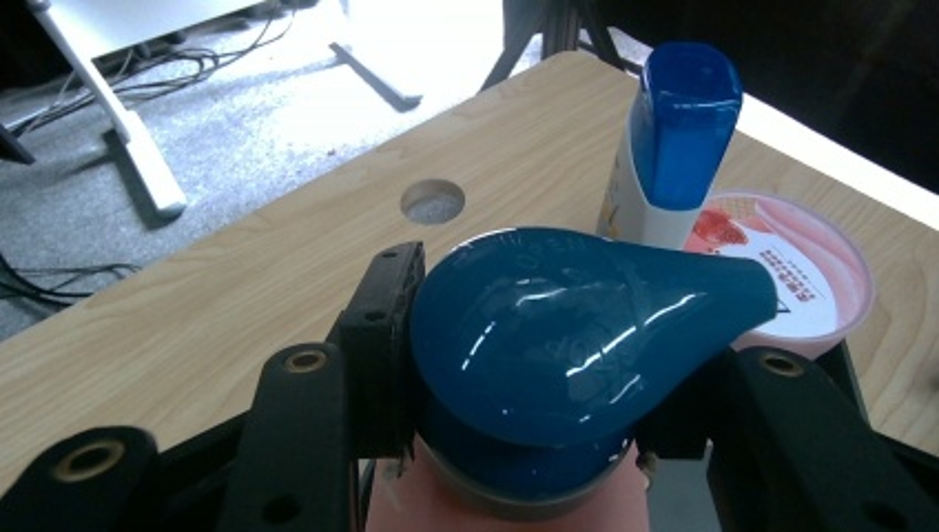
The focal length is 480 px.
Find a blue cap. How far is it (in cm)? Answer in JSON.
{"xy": [689, 96], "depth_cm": 16.0}
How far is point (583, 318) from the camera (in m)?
0.073
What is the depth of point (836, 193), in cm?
36.2
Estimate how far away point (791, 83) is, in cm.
108.6
